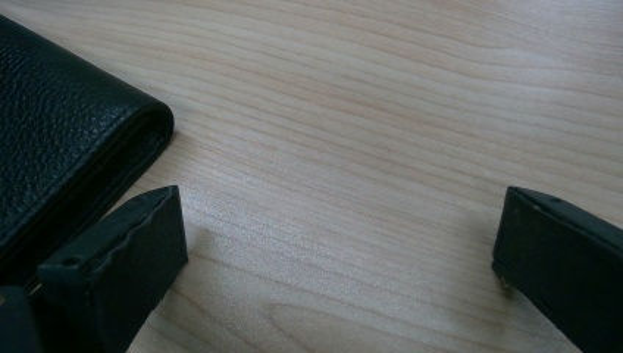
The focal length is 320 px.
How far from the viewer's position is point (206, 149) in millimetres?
112

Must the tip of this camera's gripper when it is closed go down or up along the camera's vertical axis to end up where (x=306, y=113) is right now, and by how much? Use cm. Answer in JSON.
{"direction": "up", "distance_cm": 3.0}

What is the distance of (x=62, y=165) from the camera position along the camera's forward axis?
8.9 cm

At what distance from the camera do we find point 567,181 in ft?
0.346

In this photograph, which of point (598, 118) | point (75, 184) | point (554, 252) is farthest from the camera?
point (598, 118)

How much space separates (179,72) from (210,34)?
0.079 feet

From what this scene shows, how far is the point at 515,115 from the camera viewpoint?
11.8 cm

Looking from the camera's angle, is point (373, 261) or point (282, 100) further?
point (282, 100)

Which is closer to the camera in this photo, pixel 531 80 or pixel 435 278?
pixel 435 278

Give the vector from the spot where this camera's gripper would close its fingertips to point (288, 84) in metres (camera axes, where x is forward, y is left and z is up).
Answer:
(0.013, 0.018, 0.042)

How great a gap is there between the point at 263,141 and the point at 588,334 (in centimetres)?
9.7

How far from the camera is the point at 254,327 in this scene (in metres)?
0.087

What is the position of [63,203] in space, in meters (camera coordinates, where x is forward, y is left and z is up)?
(0.089, 0.069, -0.008)

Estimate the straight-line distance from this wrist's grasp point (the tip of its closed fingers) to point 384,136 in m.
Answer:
0.027

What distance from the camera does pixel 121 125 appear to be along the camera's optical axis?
0.095 m

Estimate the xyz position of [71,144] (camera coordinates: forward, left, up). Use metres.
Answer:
(0.091, 0.069, 0.009)

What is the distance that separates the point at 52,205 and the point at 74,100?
33 millimetres

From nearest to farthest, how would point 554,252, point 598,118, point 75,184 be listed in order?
point 554,252 → point 75,184 → point 598,118

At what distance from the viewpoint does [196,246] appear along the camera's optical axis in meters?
0.097

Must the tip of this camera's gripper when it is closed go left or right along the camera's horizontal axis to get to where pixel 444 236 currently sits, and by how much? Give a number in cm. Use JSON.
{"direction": "right", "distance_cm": 3.2}

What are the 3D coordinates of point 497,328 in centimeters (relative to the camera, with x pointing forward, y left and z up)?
(8.6, -5.1, -4.1)

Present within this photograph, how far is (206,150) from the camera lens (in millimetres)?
112

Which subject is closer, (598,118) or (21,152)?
(21,152)

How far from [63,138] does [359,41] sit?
0.112 meters

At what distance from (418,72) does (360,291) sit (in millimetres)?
88

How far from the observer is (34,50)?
107 mm

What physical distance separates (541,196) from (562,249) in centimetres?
1.4
